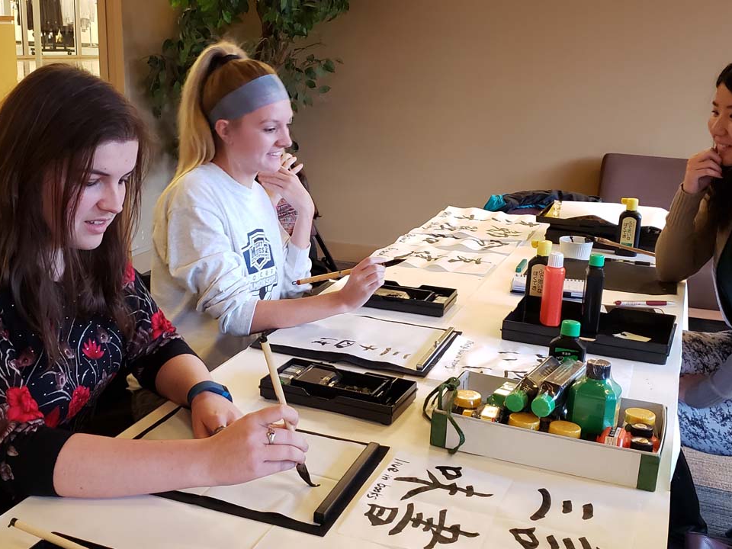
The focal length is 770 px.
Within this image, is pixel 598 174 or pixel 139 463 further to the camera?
pixel 598 174

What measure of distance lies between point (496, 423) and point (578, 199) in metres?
2.60

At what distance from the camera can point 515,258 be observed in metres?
2.44

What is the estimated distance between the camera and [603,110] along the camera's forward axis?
14.3 ft

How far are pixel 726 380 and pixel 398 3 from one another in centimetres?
338

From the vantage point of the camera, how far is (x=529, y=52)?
441 centimetres

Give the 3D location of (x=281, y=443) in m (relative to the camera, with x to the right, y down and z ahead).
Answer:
(-0.11, 0.23, 1.03)

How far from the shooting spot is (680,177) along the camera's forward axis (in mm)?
4100

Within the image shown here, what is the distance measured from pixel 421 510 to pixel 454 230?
1.86 metres

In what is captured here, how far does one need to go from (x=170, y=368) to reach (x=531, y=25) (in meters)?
3.63

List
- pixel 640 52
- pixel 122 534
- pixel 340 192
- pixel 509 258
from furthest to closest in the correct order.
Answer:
pixel 340 192 → pixel 640 52 → pixel 509 258 → pixel 122 534

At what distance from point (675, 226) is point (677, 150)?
2287 mm

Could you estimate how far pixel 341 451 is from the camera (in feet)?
3.76

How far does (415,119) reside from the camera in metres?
4.74

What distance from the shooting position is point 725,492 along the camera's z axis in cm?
248

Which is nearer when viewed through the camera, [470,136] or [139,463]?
[139,463]

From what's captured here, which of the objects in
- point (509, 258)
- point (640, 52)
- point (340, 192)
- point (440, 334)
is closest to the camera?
point (440, 334)

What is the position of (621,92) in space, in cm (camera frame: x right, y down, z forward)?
(142, -101, 430)

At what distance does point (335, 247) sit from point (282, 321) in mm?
3499

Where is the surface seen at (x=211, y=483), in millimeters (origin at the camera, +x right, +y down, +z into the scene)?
(-202, 273, 1014)

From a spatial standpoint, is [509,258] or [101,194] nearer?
[101,194]

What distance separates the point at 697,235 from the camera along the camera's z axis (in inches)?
85.6

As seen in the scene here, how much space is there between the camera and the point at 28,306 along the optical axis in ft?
3.73
